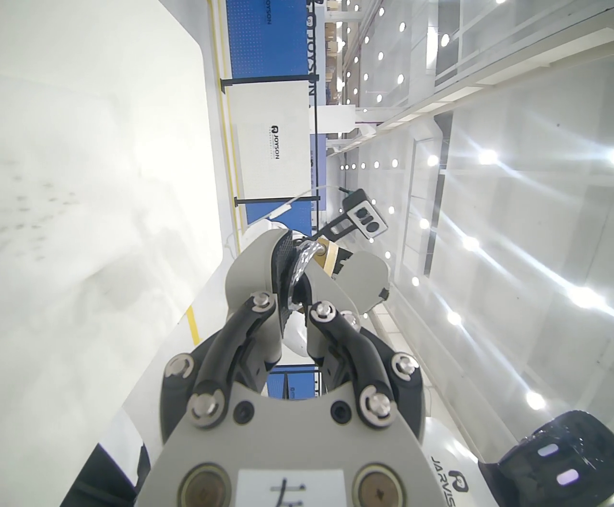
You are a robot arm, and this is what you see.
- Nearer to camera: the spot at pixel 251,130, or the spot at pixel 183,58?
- The spot at pixel 183,58 is the nearer one.
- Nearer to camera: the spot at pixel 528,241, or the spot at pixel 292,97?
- The spot at pixel 292,97 is the nearer one.
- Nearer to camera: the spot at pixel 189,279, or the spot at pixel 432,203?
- The spot at pixel 189,279 is the nearer one.
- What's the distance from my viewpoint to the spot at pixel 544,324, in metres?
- Close to 5.60 m.
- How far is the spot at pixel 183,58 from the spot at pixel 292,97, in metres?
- approx 2.61 m
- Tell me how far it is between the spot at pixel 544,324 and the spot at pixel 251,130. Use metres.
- I get 8.38 m.
